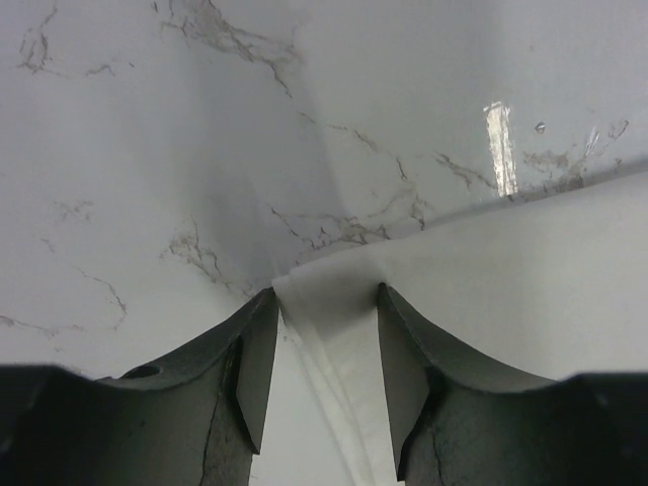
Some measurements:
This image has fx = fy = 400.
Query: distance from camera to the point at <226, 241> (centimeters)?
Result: 14.3 cm
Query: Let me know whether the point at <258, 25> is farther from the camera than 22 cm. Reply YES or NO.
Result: NO
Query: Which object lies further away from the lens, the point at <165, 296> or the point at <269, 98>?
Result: the point at <165, 296>
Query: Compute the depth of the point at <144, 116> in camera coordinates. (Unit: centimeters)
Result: 12.4 cm
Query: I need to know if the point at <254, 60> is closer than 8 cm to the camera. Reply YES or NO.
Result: NO
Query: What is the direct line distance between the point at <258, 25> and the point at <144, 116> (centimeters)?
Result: 4.6 cm
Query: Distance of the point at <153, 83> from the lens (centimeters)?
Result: 12.0 cm
